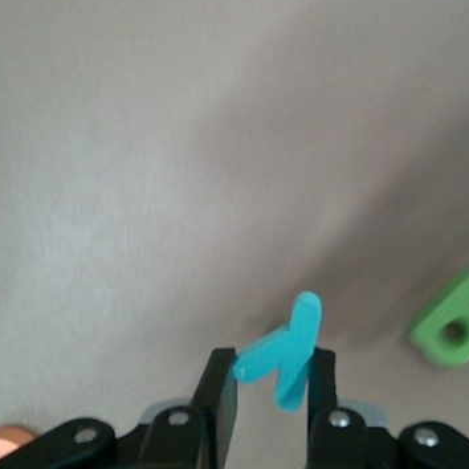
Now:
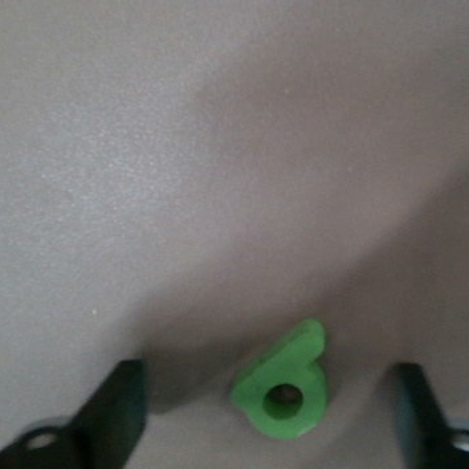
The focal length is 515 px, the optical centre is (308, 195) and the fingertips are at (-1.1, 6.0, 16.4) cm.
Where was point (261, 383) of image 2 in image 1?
[434, 323]
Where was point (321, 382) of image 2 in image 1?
out of view
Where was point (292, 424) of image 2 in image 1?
[465, 351]
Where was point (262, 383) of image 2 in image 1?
[436, 323]
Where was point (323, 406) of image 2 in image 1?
out of view
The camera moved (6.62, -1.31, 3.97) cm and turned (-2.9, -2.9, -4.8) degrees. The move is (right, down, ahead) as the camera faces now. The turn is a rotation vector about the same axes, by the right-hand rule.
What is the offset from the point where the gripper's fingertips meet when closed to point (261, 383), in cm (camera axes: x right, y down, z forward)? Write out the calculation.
In image 1: (434, 323)
Lens distortion: small
Corrected for the turn = (434, 323) rotated by (2.9, 2.9, 4.8) degrees = (450, 308)
Shift in x = 450 - 261 = 189 px
Pixels from centre = 450 - 308 = 142 px
Depth = (focal length * move right - pixels from centre * move ahead) / shift = (515 * 6.62 - 142 * 3.97) / 189 = (3409.3 - 563.74) / 189 = 2845.56 / 189 = 15.1 cm
Right of the camera = (x - centre x) * depth / focal length = (261 - 308) * 15.1 / 515 = -1.4 cm
Down from the camera = (y - centre y) * depth / focal length = (383 - 195) * 15.1 / 515 = 5.5 cm
Offset = (right, down, depth) - fingertips = (-1.4, 5.5, 15.1) - (-1.1, 6.0, 16.4) = (-0.3, -0.5, -1.3) cm
Between the fingers? yes
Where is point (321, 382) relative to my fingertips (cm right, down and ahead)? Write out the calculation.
In image 1: out of view, so can't triangulate
Depth by eye: about 14.6 cm
Right of the camera = (x - centre x) * depth / focal length = (321 - 308) * 14.6 / 515 = 0.4 cm
Down from the camera = (y - centre y) * depth / focal length = (382 - 195) * 14.6 / 515 = 5.3 cm
Offset = (right, down, depth) - fingertips = (0.4, 5.3, 14.6) - (-1.1, 6.0, 16.4) = (1.5, -0.7, -1.8) cm
Between the fingers? yes
